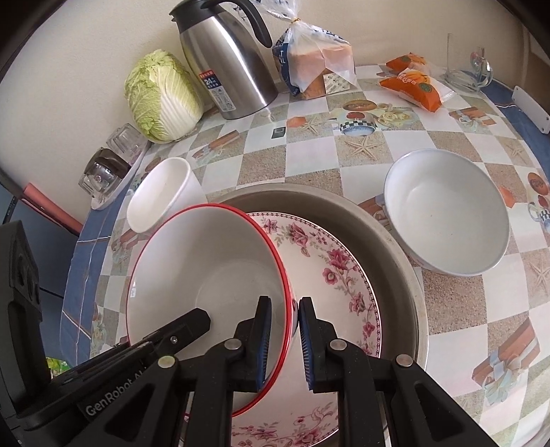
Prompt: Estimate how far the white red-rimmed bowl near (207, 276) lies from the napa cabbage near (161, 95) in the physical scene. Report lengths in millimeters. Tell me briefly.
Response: roughly 363 mm

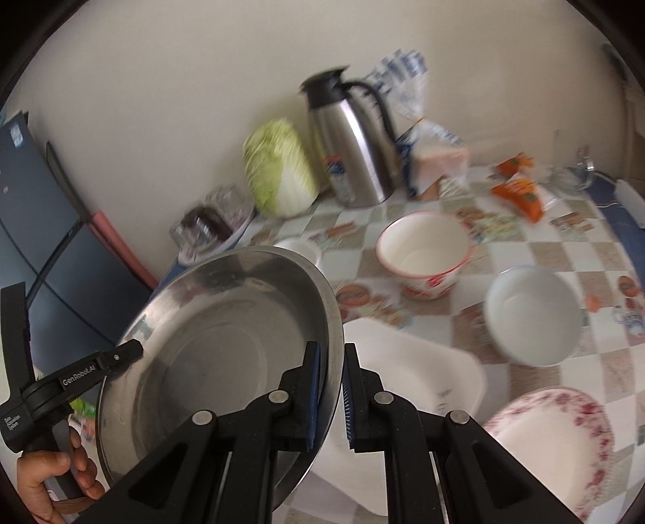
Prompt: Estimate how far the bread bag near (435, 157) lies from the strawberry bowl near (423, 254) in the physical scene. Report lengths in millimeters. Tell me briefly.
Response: roughly 164 mm

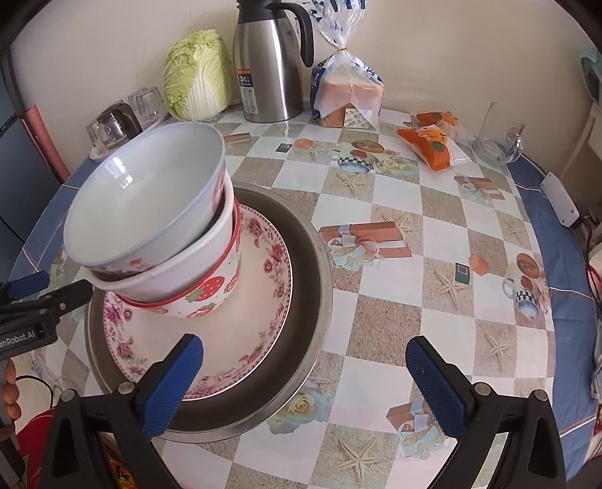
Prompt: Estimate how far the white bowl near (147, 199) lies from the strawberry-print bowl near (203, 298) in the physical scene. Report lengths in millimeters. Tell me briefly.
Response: roughly 82 mm

